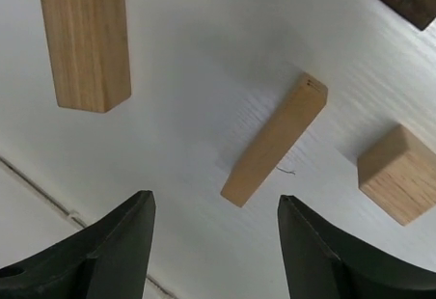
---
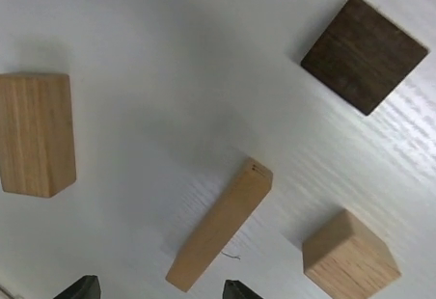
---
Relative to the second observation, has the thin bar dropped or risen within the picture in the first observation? risen
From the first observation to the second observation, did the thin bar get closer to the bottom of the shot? yes
